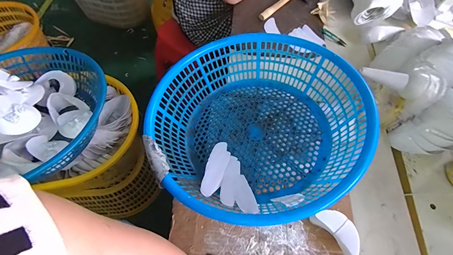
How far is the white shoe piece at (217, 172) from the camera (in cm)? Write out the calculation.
Opposite edges: (225, 142), (205, 196)
True size across the line of sight ≈ 14.4 cm
Size in pixels = sqrt((225 - 205)^2 + (196 - 142)^2) = 58 px
Focal length ≈ 240 px
Depth = focal length * true size / size in pixels = 240 * 14.4 / 58 = 59.6 cm
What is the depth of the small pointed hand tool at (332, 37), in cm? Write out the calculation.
Opposite edges: (322, 31), (345, 46)
True size across the line of sight ≈ 10.5 cm
Size in pixels = sqrt((345 - 322)^2 + (46 - 31)^2) = 27 px
Depth = focal length * true size / size in pixels = 240 * 10.5 / 27 = 93.3 cm
